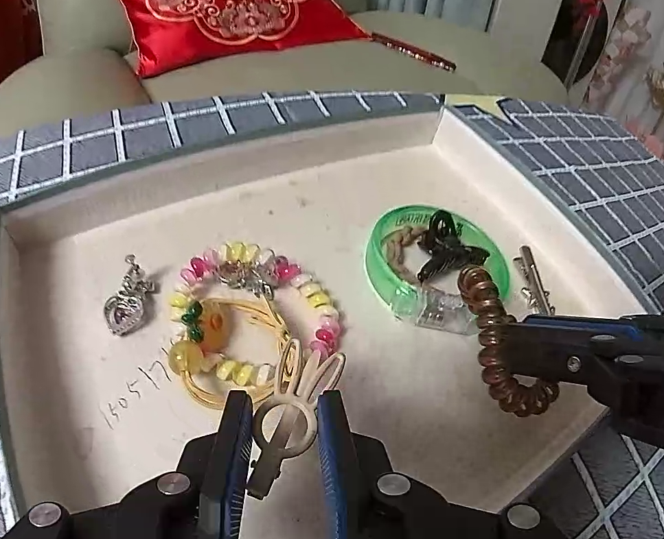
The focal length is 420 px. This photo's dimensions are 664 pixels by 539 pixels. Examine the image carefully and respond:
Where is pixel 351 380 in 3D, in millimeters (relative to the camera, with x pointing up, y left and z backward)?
(-45, -8, -168)

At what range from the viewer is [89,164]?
24.3cm

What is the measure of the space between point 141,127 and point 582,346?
0.30m

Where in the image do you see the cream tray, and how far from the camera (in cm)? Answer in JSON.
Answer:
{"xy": [62, 265], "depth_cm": 18.1}

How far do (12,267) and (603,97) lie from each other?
237.2 centimetres

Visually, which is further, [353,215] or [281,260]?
[353,215]

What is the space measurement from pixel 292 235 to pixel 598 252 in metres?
0.18

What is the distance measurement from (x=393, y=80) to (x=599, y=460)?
0.56m

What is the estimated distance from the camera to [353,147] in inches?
10.46

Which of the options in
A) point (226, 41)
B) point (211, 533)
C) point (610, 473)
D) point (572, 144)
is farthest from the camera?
point (226, 41)

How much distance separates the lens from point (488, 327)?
146 mm

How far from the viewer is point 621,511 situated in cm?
14.4

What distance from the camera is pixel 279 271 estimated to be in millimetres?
185

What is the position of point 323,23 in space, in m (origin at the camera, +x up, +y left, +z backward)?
(0.446, 0.004, -0.677)

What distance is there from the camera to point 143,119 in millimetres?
279

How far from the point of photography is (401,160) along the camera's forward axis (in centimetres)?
28.3

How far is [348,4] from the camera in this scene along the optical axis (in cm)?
90.2

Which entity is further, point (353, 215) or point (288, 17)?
point (288, 17)
